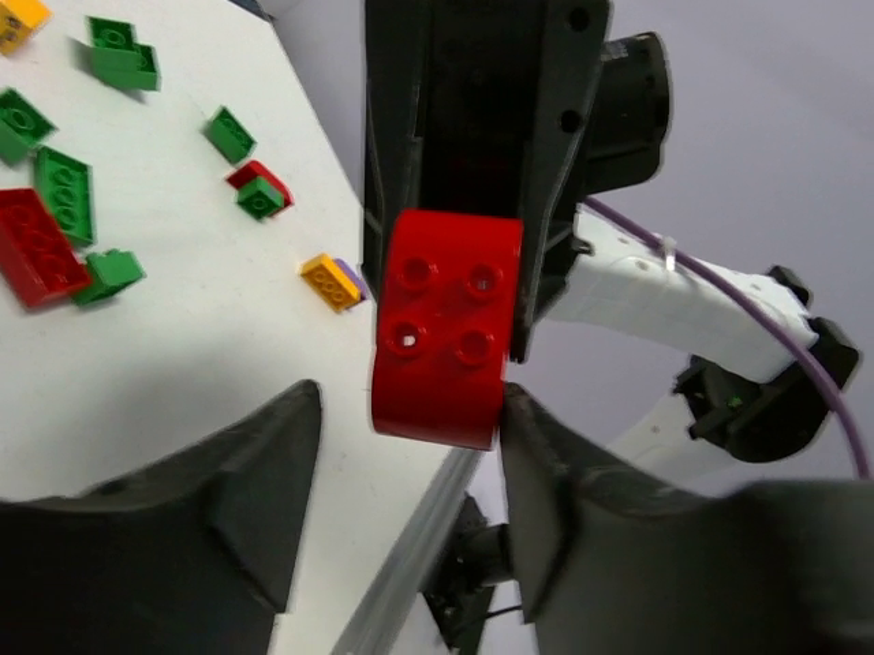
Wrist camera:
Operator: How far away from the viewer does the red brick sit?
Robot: 13.0cm
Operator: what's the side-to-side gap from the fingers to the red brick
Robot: 1.0cm to the right
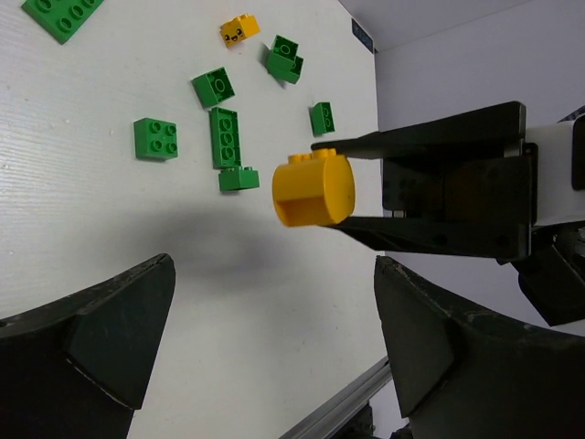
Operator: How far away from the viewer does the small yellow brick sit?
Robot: 40.0cm
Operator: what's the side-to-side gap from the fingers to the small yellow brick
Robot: 4.9cm to the left
